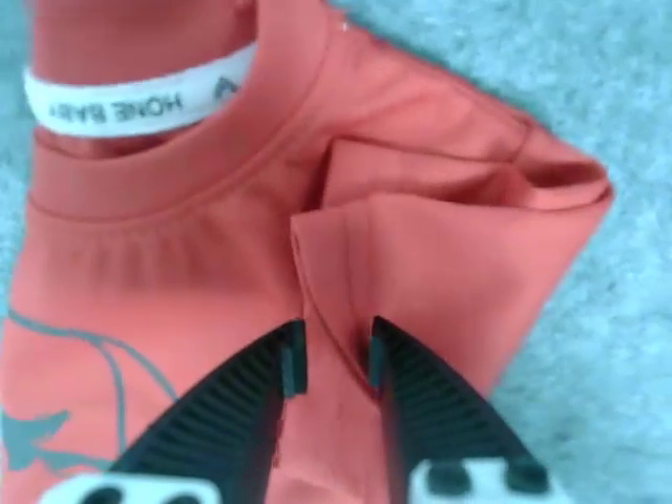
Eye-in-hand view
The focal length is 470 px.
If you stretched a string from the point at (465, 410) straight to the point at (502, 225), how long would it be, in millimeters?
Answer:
46
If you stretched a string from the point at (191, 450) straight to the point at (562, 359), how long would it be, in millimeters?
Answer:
123
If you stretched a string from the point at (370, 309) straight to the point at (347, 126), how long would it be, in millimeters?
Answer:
48
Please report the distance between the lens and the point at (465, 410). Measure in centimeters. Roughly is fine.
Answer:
9
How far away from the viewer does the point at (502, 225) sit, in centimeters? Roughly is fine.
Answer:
12
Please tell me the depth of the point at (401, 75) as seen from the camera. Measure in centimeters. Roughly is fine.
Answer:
11
